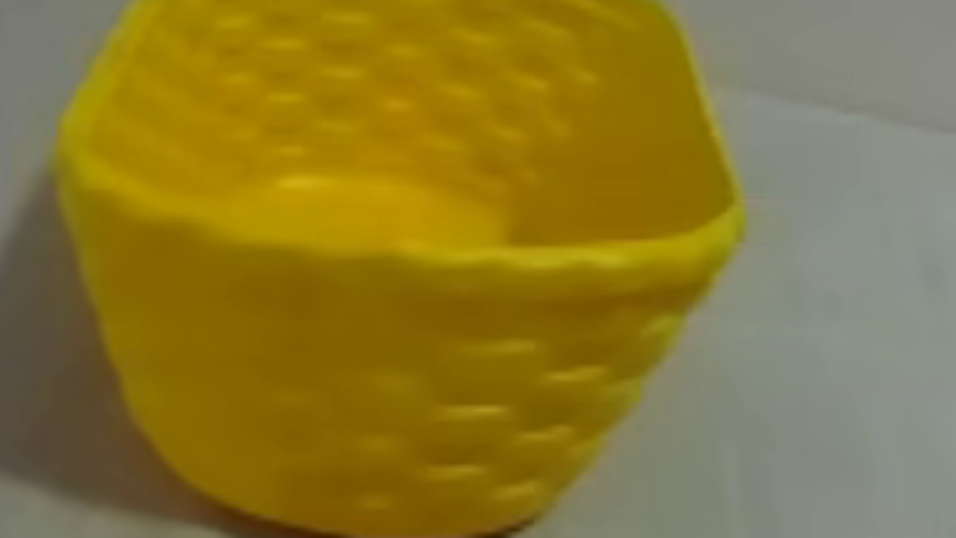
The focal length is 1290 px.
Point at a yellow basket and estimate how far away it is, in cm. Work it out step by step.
Location: (383, 350)
Opposite edges: (61, 169), (699, 297)
Apparent size = sqrt((699 - 61)**2 + (297 - 169)**2) = 651 px
Real size ~ 17.3 cm
Depth = focal length * real size / apparent size = 1290 * 17.3 / 651 = 34.3 cm
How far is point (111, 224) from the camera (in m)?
0.307
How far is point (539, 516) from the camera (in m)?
0.409
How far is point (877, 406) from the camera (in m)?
0.492
